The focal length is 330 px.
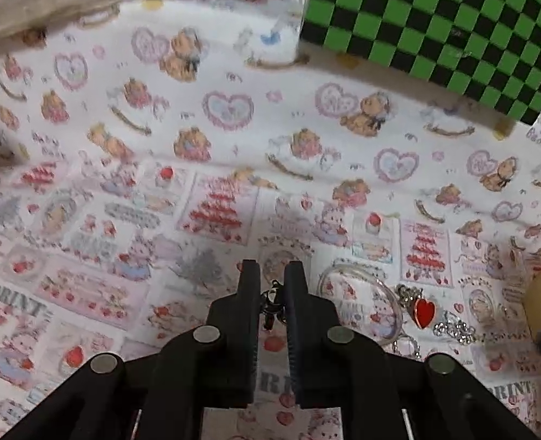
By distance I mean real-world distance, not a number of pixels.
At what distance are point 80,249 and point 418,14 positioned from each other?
0.259 metres

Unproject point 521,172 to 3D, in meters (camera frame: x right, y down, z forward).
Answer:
(0.219, -0.035, 0.226)

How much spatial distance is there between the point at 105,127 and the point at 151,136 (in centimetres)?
4.5

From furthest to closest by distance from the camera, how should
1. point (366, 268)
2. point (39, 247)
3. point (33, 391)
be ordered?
point (366, 268) > point (39, 247) > point (33, 391)

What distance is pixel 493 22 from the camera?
0.430ft

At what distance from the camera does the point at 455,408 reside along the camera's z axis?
0.050m

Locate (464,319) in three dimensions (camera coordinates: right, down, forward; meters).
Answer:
(0.157, 0.085, 0.229)

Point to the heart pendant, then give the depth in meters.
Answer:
(425, 311), 0.226 meters

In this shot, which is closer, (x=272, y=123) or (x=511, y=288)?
(x=272, y=123)

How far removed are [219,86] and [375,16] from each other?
0.372ft

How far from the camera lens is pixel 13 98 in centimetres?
22.5

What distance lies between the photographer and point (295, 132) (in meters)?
0.233

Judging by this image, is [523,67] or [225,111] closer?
[523,67]

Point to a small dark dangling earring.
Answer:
[272,307]

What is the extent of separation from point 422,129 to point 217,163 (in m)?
0.160

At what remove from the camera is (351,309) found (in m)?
0.219

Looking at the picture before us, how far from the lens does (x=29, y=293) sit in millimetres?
171

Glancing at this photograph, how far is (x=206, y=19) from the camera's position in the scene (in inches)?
7.07

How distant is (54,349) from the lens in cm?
15.0
